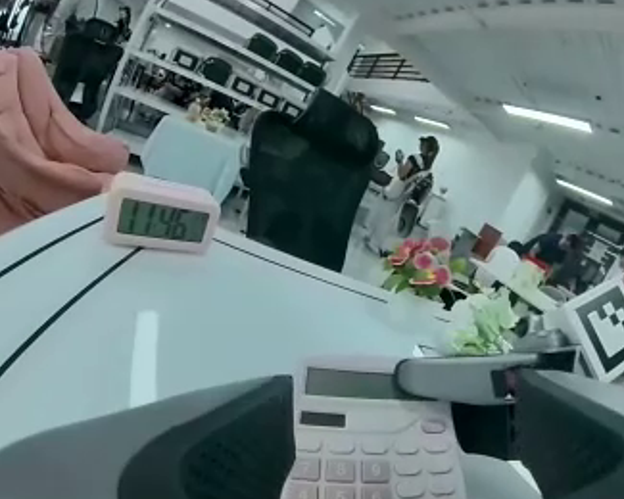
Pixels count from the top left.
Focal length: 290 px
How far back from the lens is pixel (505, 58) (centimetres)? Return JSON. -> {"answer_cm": 241}
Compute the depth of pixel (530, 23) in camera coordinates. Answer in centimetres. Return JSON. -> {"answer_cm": 154}
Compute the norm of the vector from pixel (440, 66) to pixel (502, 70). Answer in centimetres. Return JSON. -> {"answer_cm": 103}
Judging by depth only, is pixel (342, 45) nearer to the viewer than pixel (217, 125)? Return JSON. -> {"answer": false}
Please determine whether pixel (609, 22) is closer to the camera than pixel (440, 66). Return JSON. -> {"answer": true}
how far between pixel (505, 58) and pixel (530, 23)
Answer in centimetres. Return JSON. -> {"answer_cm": 100}
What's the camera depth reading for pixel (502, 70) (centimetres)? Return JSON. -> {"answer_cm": 267}
